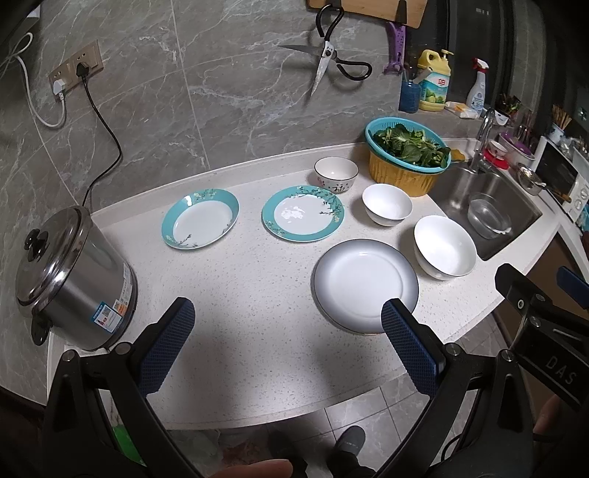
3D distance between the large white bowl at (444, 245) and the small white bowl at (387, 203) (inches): 7.2
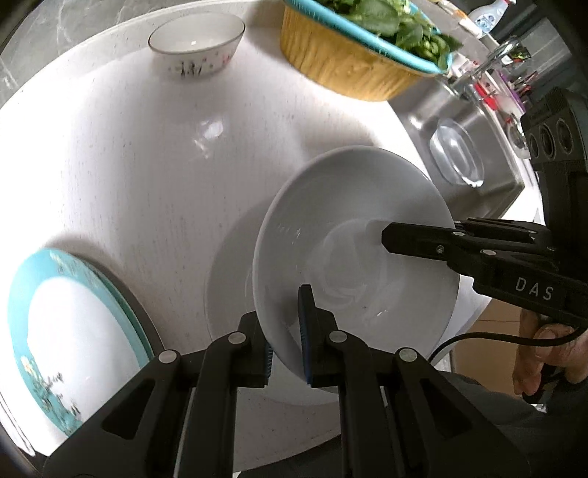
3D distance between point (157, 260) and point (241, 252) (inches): 2.7
